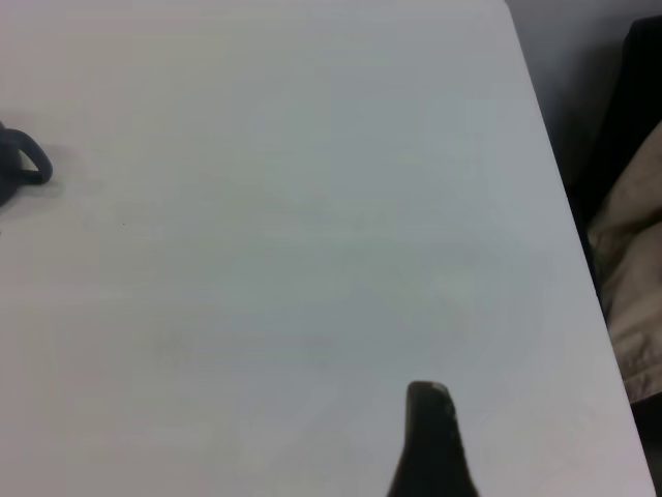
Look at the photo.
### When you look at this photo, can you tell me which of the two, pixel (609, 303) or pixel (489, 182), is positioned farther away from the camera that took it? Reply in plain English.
Pixel (609, 303) is farther.

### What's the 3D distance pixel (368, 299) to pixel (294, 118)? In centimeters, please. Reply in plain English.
Roughly 21.5 cm in a straight line.

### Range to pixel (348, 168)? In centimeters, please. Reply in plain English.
Roughly 60.1 cm.

